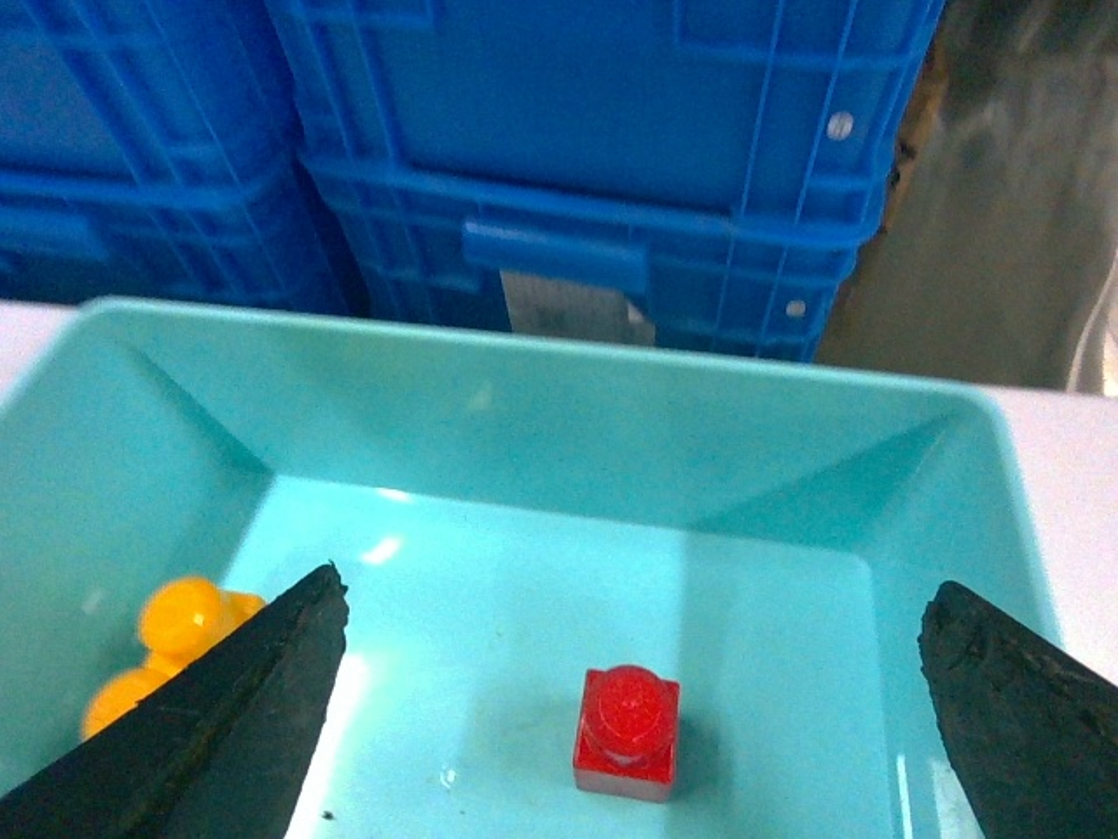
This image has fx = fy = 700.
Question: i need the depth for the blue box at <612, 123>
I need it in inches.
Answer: 13.3 inches

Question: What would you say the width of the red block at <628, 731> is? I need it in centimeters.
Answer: 3.1 centimeters

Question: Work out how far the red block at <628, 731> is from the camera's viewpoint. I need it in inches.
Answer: 8.2 inches

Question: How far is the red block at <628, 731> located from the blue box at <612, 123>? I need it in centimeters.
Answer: 27.2 centimeters

